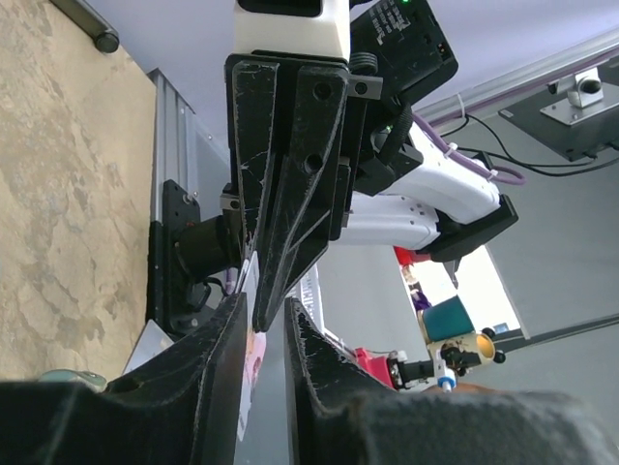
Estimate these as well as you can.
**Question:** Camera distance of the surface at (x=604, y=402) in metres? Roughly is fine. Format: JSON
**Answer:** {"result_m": 2.4}

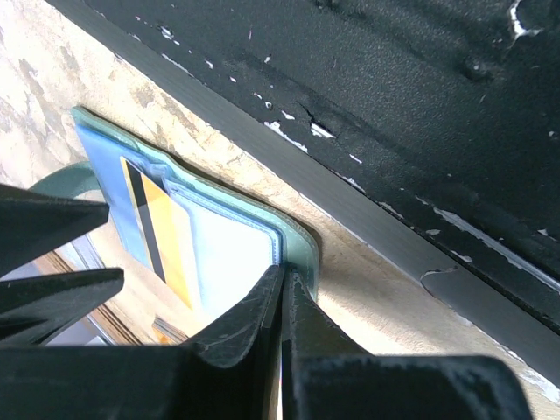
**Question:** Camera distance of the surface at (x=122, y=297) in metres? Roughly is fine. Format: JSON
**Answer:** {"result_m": 0.4}

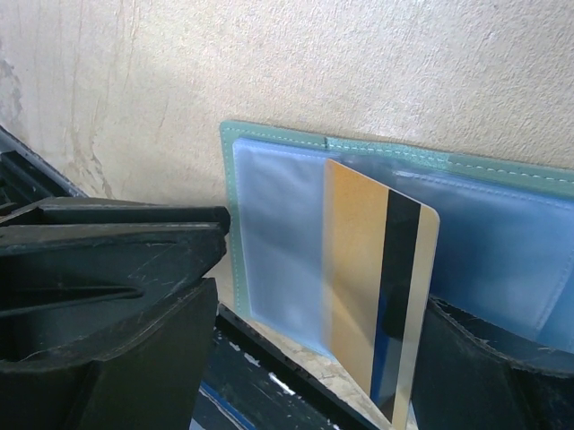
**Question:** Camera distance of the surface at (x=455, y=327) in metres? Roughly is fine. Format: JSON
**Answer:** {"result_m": 0.1}

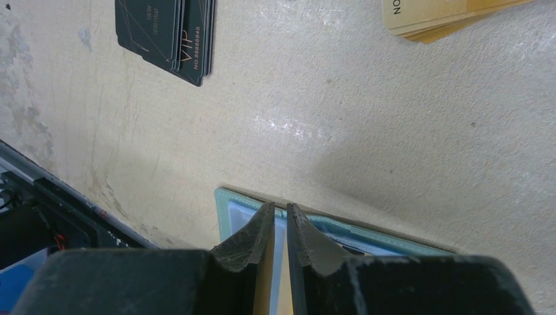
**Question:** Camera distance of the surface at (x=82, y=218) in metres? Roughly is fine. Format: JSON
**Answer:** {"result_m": 0.3}

